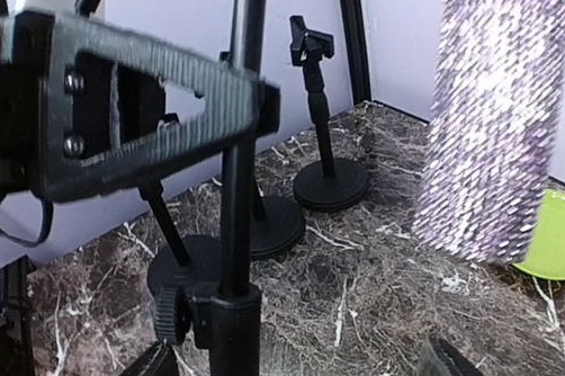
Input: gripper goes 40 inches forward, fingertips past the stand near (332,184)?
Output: yes
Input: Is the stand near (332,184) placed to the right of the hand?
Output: yes
